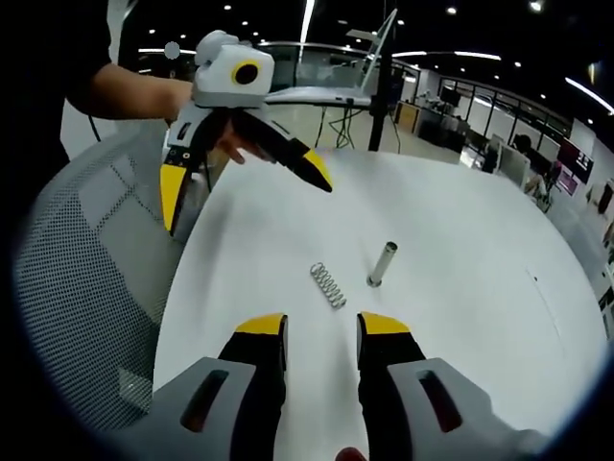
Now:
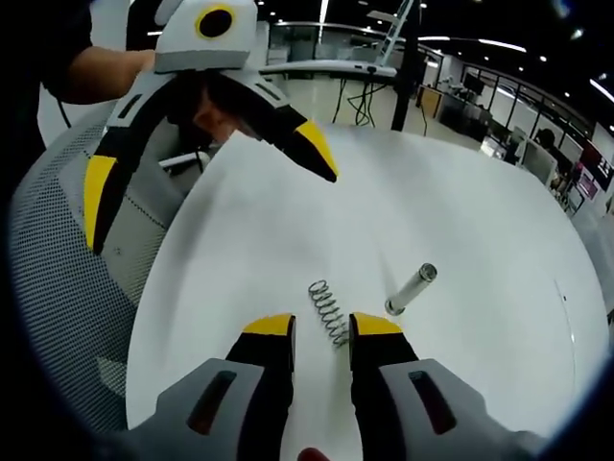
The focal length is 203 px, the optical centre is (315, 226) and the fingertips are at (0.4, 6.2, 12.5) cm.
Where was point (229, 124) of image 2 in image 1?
[246, 149]
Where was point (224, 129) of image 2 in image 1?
[240, 152]
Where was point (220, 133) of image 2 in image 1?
[235, 155]
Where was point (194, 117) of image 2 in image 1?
[217, 142]
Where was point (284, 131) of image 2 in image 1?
[294, 157]
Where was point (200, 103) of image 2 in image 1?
[224, 131]
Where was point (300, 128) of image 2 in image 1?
[306, 155]
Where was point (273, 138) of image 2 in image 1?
[286, 162]
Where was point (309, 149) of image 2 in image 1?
[313, 170]
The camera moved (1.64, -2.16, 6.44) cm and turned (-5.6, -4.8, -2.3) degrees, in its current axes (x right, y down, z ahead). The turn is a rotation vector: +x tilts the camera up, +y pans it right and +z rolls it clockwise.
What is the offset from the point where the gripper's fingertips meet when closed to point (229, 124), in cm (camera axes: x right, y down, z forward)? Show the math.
Match in image 1: (246, 149)
Lens distortion: too large to triangulate
Depth by eye: about 16.7 cm
Right of the camera: about -8.4 cm
Down from the camera: about -10.0 cm
Offset = (right, down, depth) - fingertips = (-8.4, -10.0, 16.7) - (0.4, 6.2, 12.5) = (-8.8, -16.2, 4.2) cm
Between the fingers? no
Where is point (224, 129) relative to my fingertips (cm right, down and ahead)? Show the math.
Match in image 1: (240, 152)
Lens distortion: too large to triangulate
Depth by eye: about 17.5 cm
Right of the camera: about -9.2 cm
Down from the camera: about -10.0 cm
Offset = (right, down, depth) - fingertips = (-9.2, -10.0, 17.5) - (0.4, 6.2, 12.5) = (-9.6, -16.2, 5.0) cm
Between the fingers? no
